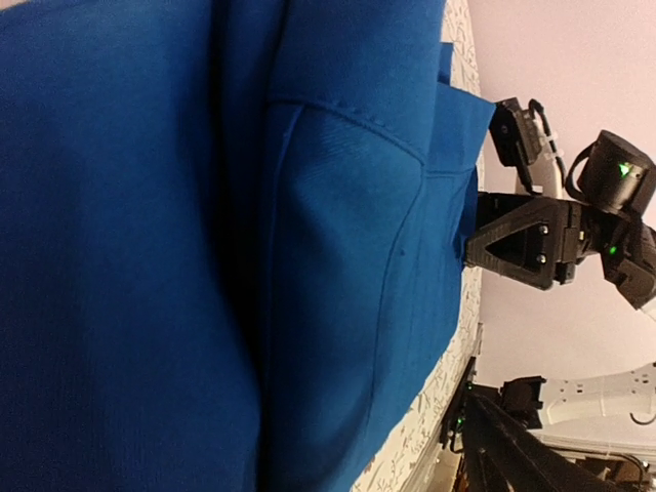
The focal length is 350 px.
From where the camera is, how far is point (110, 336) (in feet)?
0.20

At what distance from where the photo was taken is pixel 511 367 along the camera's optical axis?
67.9 cm

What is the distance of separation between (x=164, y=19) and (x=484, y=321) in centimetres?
77.5

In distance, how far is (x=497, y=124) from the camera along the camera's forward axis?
0.25 metres

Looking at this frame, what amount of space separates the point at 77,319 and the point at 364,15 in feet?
0.29

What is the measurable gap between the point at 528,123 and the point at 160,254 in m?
0.27

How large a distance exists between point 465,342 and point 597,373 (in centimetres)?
38.5

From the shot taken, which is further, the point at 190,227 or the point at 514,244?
the point at 514,244

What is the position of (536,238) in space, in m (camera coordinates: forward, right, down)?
(0.216, 0.149, -0.002)

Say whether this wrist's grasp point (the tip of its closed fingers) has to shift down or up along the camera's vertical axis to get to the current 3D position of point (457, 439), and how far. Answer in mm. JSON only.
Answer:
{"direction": "down", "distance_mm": 251}

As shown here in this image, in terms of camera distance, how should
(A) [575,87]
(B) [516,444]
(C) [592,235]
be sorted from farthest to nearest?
(A) [575,87]
(C) [592,235]
(B) [516,444]

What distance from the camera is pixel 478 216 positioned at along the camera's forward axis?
0.916ft

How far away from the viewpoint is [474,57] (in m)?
0.51

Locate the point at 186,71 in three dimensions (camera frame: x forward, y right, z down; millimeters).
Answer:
(73, -34, -41)

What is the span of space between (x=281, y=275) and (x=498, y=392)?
22.45 inches

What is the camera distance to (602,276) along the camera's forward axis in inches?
21.00

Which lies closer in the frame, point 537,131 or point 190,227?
point 190,227

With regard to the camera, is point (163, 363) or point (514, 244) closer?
point (163, 363)

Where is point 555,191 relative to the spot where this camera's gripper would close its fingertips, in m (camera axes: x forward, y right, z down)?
(0.146, 0.186, -0.092)

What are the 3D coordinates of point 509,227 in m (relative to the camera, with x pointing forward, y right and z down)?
(0.213, 0.125, -0.010)

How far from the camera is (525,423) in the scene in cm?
42.9

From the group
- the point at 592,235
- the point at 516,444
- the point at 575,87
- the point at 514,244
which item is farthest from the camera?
the point at 575,87

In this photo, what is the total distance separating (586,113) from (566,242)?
475 millimetres

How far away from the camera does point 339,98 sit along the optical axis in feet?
0.24

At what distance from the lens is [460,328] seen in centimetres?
46.9

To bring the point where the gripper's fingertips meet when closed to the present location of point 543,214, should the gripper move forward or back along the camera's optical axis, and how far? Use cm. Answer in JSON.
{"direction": "forward", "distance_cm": 11.5}

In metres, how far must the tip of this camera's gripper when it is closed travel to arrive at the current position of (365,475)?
0.18
